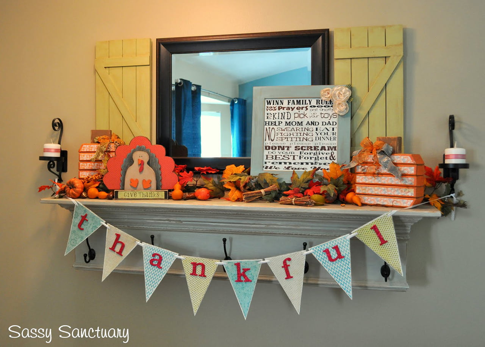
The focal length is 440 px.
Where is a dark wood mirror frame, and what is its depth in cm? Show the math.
Pixel: (229, 45)
Opposite edges: (157, 109), (327, 29)
Apparent size = √((327 - 157)² + (109 - 29)²) = 188 px
Physical size ≈ 70.2 cm
Distance from the camera = focal length · physical size / apparent size = 440 · 70.2 / 188 = 164.3 cm
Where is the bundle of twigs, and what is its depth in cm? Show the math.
Pixel: (297, 201)
Opposite edges: (279, 200), (314, 201)
Apparent size = √((314 - 279)² + (201 - 200)²) = 35 px
Physical size ≈ 11.1 cm
Distance from the camera = focal length · physical size / apparent size = 440 · 11.1 / 35 = 139.5 cm
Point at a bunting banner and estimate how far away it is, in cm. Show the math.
Pixel: (241, 268)
Opposite edges: (67, 253), (399, 263)
Apparent size = √((399 - 67)² + (263 - 253)²) = 332 px
Physical size ≈ 101.7 cm
Distance from the camera = focal length · physical size / apparent size = 440 · 101.7 / 332 = 134.8 cm
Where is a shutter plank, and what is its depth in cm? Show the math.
Pixel: (373, 74)
Opposite edges: (375, 139), (377, 27)
Apparent size = √((377 - 375)² + (139 - 27)²) = 112 px
Physical size ≈ 39.5 cm
Distance from the camera = focal length · physical size / apparent size = 440 · 39.5 / 112 = 155.2 cm
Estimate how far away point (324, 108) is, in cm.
153.7
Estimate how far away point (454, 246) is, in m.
1.537
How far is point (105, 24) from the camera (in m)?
1.755
